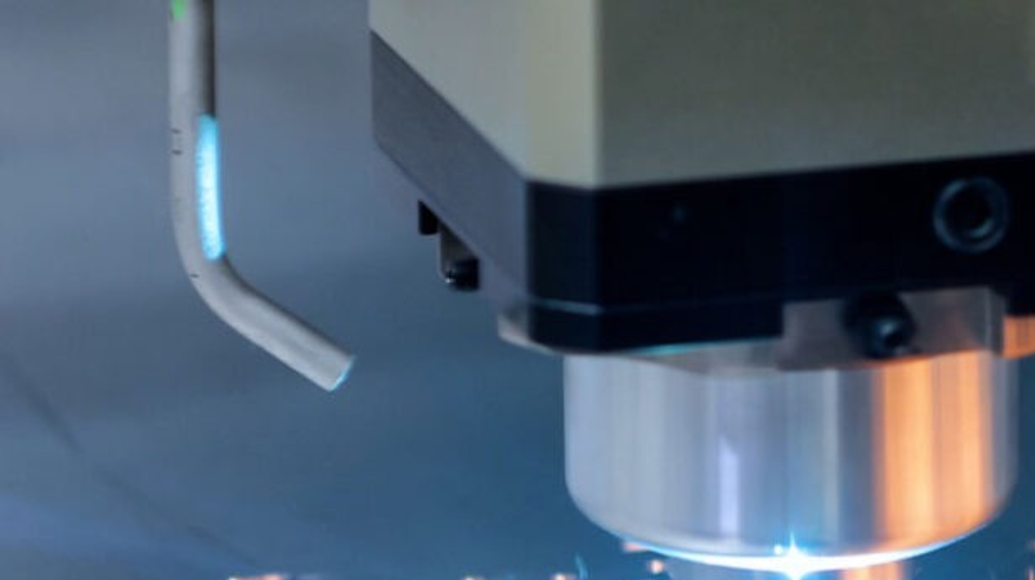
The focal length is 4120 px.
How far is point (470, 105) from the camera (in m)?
0.543
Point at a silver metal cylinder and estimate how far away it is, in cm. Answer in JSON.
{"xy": [791, 478], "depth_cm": 54.8}
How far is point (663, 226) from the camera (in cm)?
51.2
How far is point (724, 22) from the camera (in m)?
0.507
